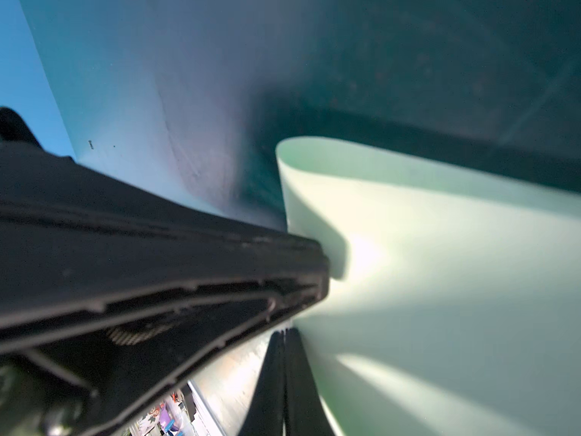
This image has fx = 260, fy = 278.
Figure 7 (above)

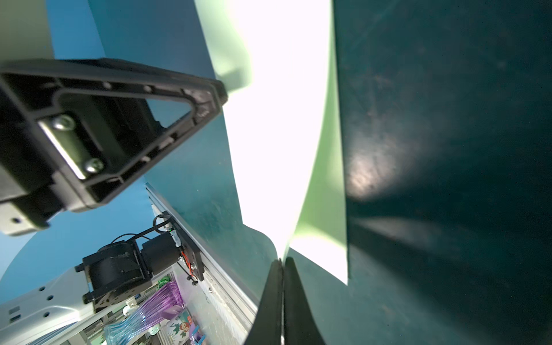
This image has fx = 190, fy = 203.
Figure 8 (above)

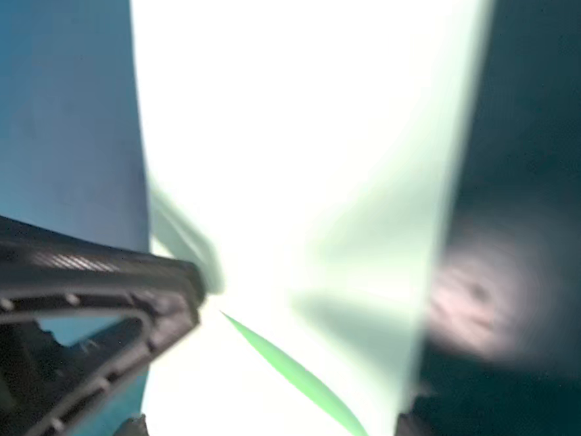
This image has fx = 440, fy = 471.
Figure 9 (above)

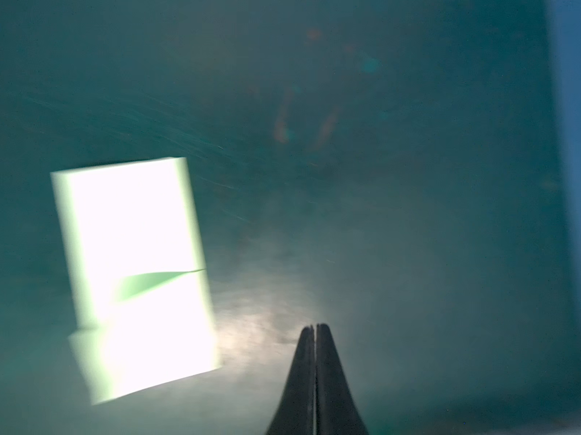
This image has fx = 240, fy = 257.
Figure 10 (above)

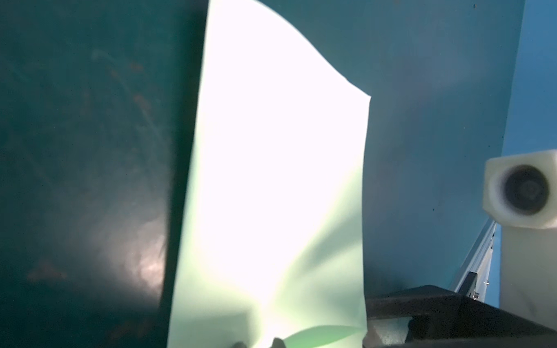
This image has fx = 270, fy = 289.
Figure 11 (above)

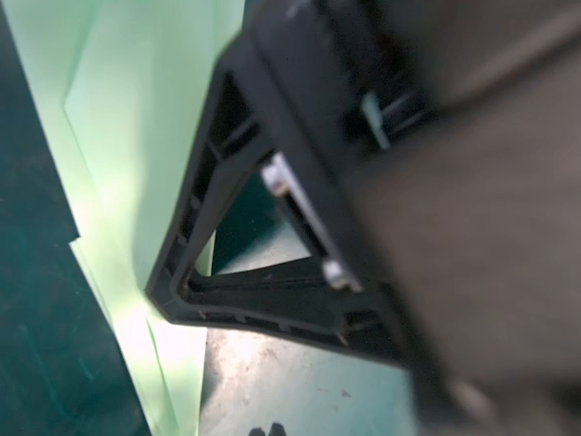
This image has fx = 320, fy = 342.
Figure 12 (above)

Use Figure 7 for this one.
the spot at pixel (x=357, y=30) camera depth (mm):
45
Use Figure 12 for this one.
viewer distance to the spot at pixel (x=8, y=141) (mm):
87
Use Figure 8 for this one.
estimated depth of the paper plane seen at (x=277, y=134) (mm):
111
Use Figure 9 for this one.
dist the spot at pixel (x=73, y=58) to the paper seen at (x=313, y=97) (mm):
124
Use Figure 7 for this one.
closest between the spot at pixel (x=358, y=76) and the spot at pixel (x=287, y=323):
spot at pixel (x=358, y=76)
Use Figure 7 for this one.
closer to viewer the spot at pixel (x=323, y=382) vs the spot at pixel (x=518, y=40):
spot at pixel (x=518, y=40)
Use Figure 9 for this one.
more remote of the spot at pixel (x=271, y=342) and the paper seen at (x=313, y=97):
spot at pixel (x=271, y=342)
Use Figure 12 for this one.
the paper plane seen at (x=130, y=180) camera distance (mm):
103
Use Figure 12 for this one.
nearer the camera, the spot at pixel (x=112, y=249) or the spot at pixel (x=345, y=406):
spot at pixel (x=112, y=249)
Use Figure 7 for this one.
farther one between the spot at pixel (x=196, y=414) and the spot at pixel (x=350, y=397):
spot at pixel (x=196, y=414)
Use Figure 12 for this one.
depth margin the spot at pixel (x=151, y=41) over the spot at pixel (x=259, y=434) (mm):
25
